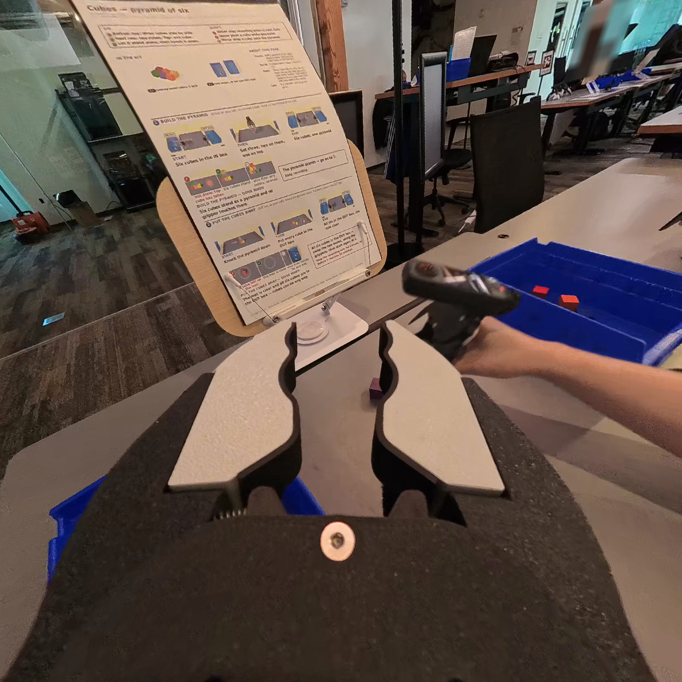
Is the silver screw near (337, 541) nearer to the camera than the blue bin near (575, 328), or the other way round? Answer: the silver screw
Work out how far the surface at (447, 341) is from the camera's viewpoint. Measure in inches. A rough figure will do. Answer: 13 inches
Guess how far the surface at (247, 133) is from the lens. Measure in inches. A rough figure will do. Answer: 16 inches
